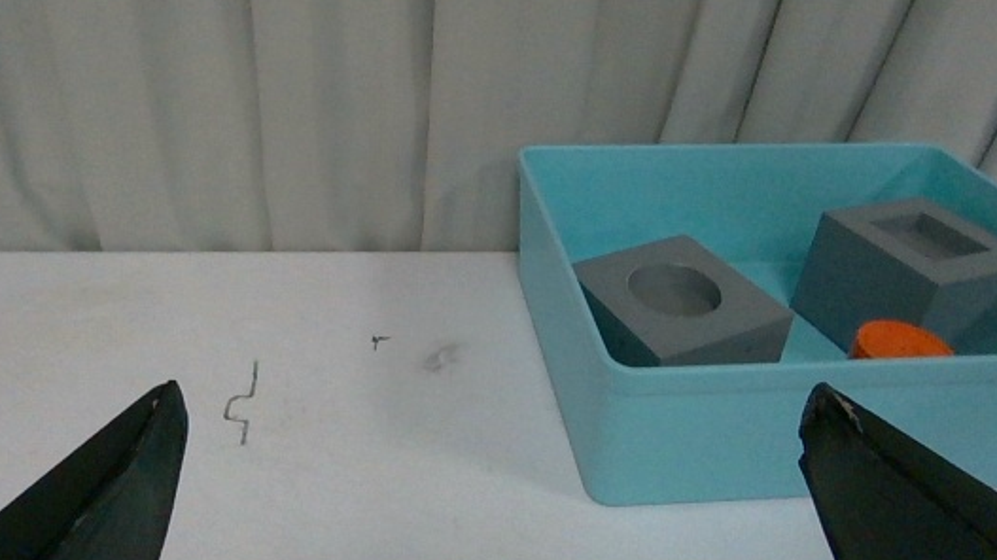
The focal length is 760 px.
Question: Along the gripper's axis, how far is the box at [661, 434] ahead of the jaws? [meters]
Answer: 0.189 meters

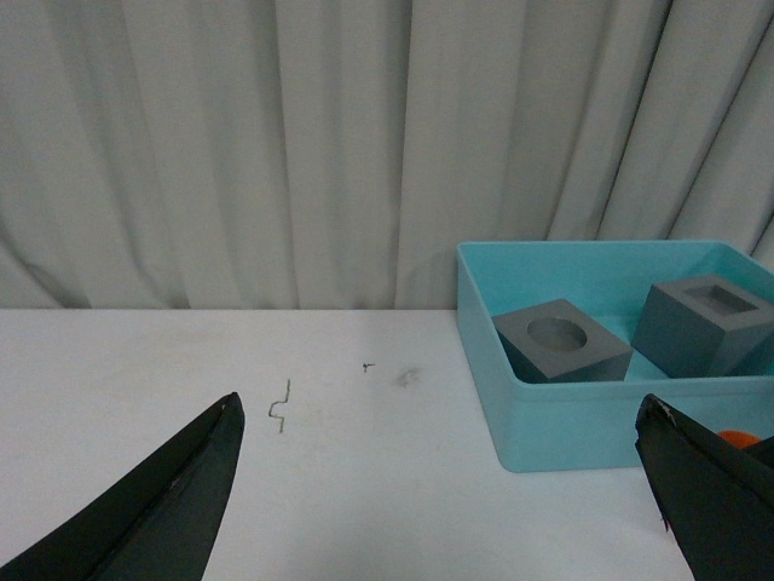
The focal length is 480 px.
Question: Along the gripper's axis, how far is the box at [547, 426] ahead of the jaws? [meters]
Answer: 0.189 meters

